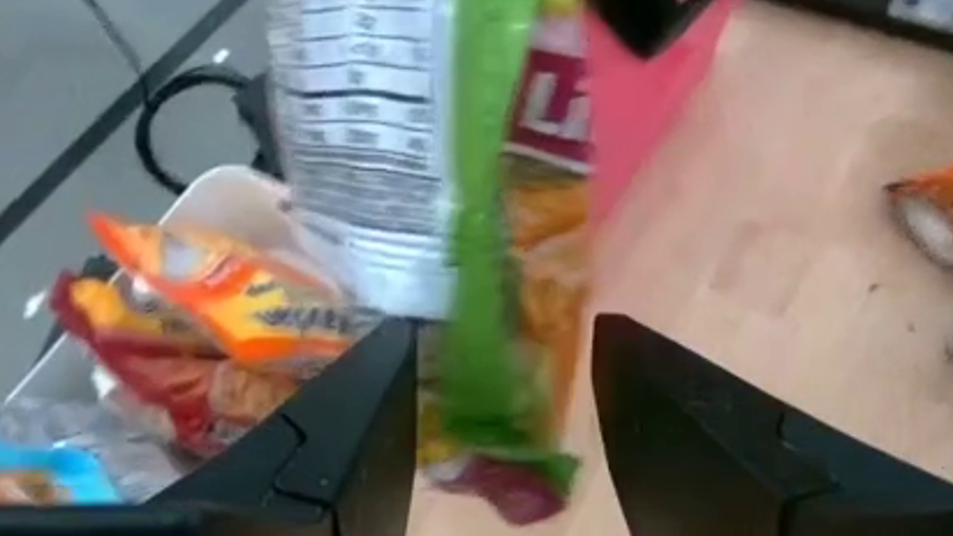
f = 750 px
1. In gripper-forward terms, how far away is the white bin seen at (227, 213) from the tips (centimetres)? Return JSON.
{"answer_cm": 31.6}
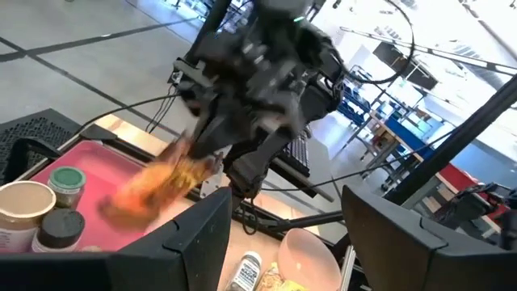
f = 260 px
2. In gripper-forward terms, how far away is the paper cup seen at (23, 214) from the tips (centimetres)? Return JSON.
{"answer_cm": 15.9}
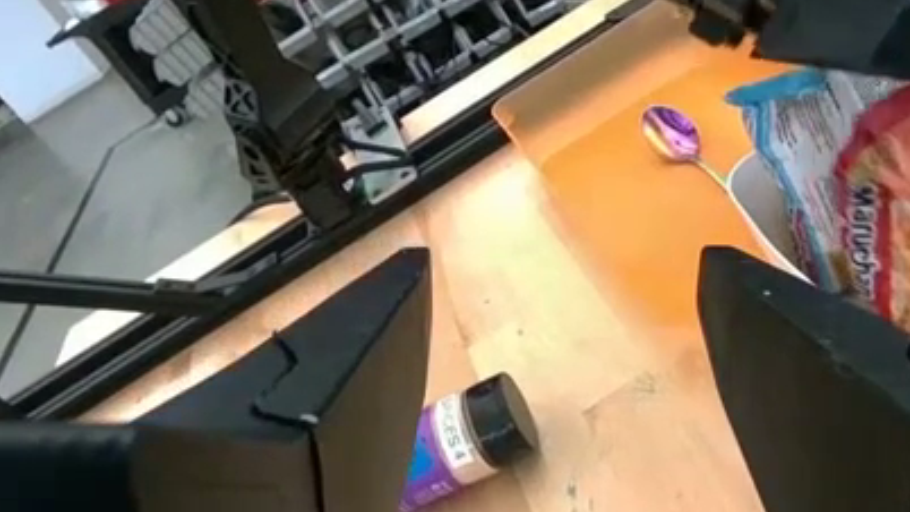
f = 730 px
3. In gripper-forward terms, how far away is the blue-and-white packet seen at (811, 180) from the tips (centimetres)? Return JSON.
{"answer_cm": 21.1}
